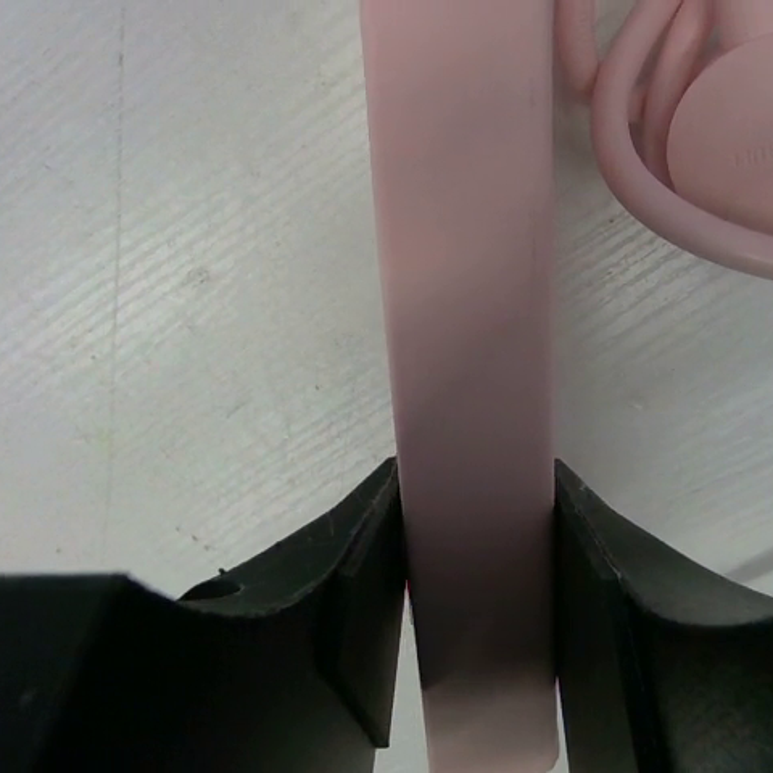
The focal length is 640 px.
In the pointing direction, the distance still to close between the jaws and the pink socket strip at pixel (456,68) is 18 mm.
